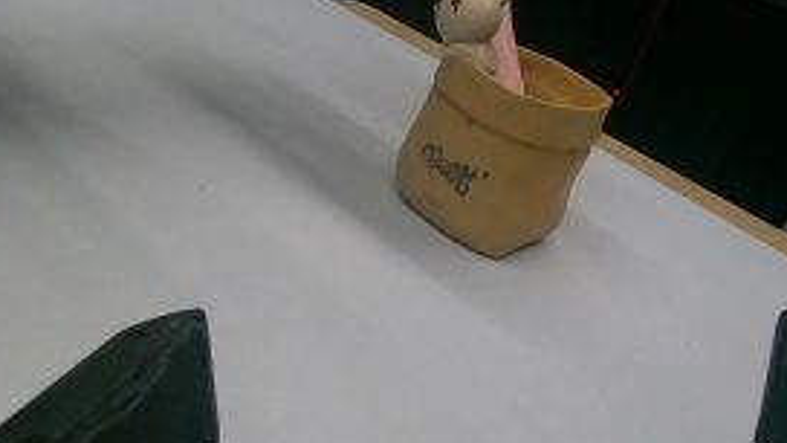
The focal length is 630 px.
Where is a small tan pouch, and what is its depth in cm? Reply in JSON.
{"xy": [493, 152], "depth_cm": 26.6}
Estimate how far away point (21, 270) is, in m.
0.21
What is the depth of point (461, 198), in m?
0.28
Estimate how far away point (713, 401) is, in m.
0.25
